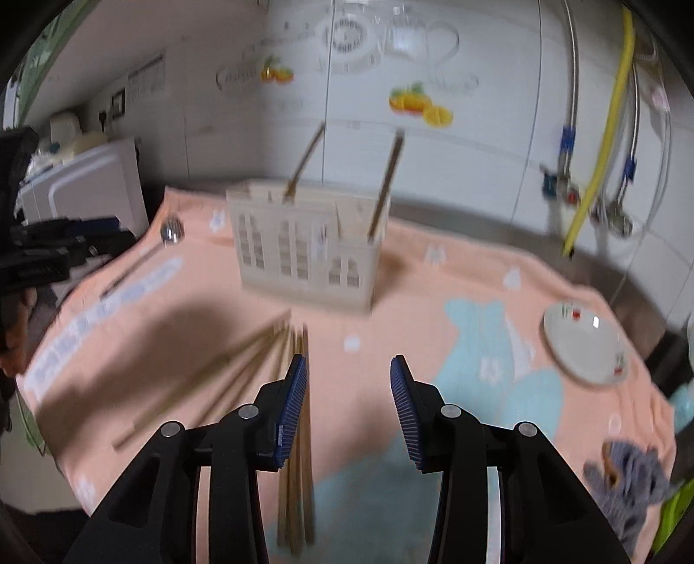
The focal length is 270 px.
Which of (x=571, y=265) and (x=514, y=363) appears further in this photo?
(x=571, y=265)

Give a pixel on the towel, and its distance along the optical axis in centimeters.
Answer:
(433,282), 41.6 centimeters

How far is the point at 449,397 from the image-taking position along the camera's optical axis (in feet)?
0.830

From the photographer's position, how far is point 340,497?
0.560 feet

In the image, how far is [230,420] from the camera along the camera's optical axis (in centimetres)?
7.0

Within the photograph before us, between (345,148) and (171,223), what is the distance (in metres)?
0.396

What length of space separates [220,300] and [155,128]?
497 millimetres

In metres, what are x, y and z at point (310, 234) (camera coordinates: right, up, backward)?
(-0.039, 0.066, -0.283)

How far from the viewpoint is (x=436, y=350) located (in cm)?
30.6

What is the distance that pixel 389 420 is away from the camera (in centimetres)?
23.2

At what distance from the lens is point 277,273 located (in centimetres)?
33.0

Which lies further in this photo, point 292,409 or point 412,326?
point 412,326

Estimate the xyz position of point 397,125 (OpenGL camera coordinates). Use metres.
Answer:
(0.077, 0.259, -0.343)

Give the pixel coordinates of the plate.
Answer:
[583,342]

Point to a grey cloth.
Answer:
(629,477)

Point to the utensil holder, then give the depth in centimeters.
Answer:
(307,251), 29.8 centimeters

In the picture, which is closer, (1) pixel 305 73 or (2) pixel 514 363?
(2) pixel 514 363

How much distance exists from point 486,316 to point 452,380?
144 millimetres

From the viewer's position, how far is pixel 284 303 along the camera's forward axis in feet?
1.159

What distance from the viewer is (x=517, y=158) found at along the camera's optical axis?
312 millimetres

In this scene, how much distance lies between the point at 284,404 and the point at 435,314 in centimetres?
31.1

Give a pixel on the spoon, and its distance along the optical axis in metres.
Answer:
(171, 232), 0.475 metres
